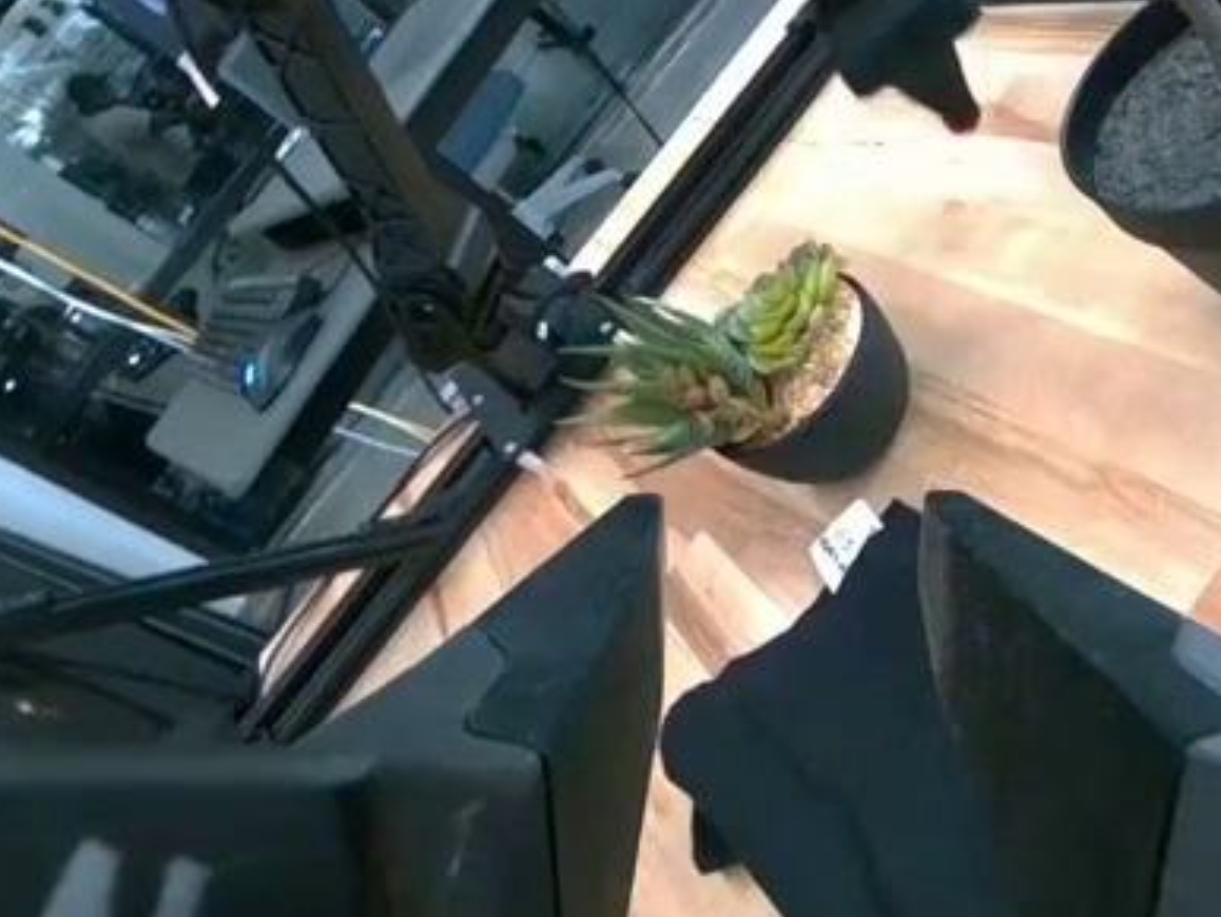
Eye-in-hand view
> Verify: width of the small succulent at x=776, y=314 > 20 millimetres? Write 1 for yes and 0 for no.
1
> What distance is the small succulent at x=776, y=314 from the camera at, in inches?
18.4
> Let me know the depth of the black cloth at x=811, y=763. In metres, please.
0.381
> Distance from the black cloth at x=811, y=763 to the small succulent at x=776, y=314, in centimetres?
19.1
